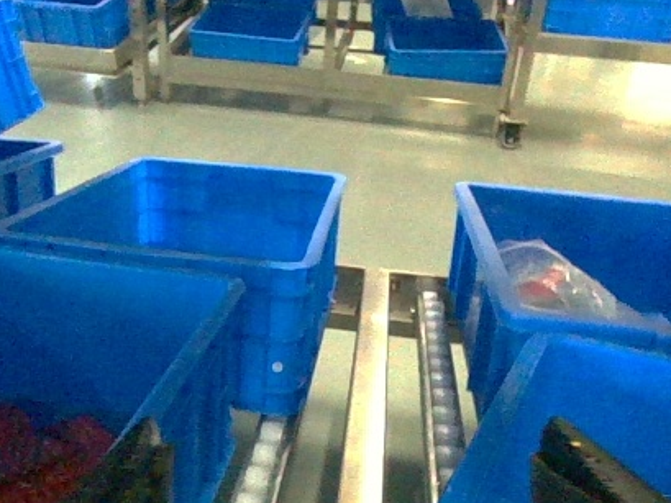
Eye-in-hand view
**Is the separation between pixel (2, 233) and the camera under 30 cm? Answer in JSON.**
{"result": false}

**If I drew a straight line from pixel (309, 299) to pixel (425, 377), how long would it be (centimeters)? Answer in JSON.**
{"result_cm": 24.2}

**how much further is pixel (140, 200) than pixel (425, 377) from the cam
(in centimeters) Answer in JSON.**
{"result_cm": 20.2}

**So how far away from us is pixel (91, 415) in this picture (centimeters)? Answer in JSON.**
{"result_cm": 61.6}

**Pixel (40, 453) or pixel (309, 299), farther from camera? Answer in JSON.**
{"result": "pixel (309, 299)"}

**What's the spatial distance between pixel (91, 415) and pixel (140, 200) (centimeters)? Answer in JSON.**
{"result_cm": 45.8}

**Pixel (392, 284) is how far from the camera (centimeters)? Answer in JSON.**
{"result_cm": 104.7}

